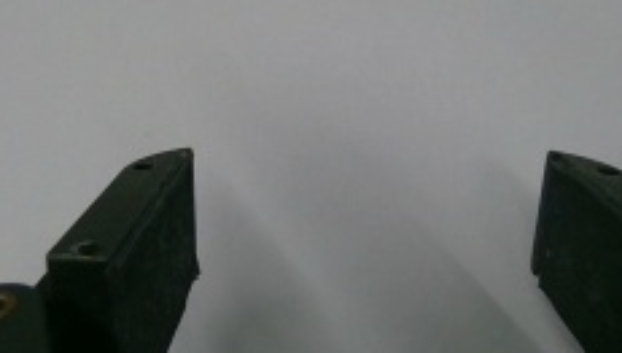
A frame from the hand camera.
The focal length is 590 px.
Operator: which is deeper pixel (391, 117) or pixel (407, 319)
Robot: pixel (391, 117)
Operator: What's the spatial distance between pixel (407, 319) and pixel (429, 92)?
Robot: approx. 0.06 m
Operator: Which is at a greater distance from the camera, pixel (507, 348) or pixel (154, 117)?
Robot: pixel (154, 117)
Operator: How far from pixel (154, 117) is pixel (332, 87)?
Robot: approx. 0.04 m
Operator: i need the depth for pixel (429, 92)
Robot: approx. 0.14 m
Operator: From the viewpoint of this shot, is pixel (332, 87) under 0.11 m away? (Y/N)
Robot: N
